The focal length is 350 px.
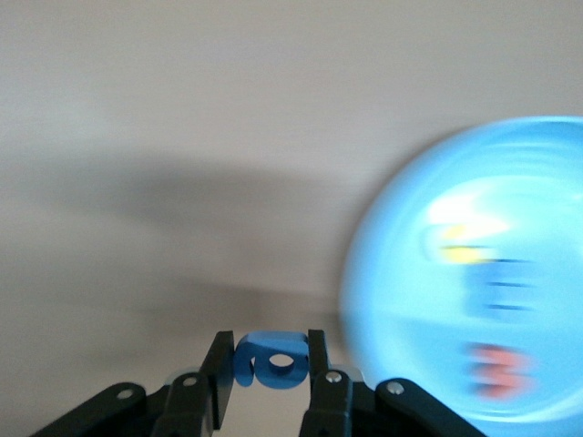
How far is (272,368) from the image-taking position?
141 millimetres

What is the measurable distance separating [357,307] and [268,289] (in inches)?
2.12

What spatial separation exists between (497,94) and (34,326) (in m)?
0.312

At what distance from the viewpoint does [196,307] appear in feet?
0.707

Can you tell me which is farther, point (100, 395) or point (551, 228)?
point (551, 228)

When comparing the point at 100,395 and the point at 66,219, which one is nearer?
the point at 100,395

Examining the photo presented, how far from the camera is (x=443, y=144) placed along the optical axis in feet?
0.669

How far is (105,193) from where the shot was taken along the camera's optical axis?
210 millimetres

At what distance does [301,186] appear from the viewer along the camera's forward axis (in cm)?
20.7

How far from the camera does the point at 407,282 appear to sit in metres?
0.207

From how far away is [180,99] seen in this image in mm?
204

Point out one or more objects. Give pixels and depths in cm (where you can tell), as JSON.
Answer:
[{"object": "blue plate", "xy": [547, 228], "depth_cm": 20.5}, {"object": "small blue foam letter", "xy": [273, 362]}]

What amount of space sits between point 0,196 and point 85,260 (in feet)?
0.207

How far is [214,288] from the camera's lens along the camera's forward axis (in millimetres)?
214

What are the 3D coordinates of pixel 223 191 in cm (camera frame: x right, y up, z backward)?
(-4.1, 1.7, -20.9)

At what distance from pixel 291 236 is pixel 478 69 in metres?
0.144

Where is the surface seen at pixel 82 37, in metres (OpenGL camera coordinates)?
(-0.122, 0.105, -0.201)

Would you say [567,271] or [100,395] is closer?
[100,395]
